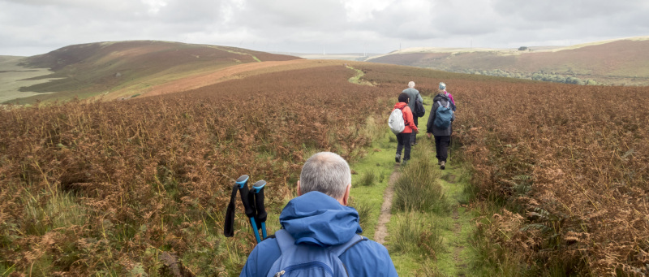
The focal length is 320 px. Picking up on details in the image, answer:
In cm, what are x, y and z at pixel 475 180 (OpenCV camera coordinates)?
(291, 81, 608)

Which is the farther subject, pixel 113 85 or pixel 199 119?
pixel 113 85

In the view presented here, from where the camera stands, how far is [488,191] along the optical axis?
563 centimetres

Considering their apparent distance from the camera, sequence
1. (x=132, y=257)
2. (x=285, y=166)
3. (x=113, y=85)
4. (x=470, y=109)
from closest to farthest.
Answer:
1. (x=132, y=257)
2. (x=285, y=166)
3. (x=470, y=109)
4. (x=113, y=85)

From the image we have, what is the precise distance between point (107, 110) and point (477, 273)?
39.2 feet

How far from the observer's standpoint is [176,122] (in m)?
8.99

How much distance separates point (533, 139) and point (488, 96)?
11.8 meters

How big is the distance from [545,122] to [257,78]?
34.5m

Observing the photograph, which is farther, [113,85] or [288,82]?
[113,85]

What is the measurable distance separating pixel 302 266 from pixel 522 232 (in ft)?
10.6

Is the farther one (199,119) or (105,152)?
(199,119)

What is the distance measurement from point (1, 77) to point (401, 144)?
10215cm

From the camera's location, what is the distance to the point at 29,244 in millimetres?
3547

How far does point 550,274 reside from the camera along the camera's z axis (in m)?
3.39

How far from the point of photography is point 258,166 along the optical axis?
641 centimetres

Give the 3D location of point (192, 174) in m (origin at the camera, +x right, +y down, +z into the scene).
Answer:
(-2.00, 0.54, 4.80)

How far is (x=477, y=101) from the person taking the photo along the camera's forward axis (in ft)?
50.7

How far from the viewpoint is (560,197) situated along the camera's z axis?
3.58 m

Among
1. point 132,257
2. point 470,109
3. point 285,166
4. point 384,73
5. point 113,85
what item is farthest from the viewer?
point 113,85

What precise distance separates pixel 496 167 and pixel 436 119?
9.39ft

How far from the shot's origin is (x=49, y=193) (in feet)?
14.2

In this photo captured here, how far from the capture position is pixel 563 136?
667 centimetres

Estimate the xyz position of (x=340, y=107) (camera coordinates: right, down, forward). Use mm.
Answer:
(752, -1465, 15023)
